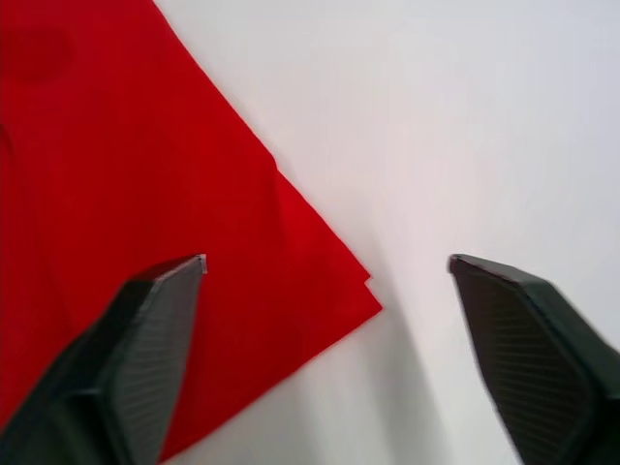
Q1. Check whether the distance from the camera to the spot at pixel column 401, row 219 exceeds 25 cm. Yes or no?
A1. No.

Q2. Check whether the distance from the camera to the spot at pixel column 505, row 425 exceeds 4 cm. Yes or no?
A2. Yes.

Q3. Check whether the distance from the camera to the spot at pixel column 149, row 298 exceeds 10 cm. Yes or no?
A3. No.

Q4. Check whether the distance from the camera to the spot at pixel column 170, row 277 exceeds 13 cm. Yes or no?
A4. No.

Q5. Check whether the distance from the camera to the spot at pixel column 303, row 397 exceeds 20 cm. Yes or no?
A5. No.

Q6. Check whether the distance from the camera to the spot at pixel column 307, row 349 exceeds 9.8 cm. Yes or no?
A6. Yes.

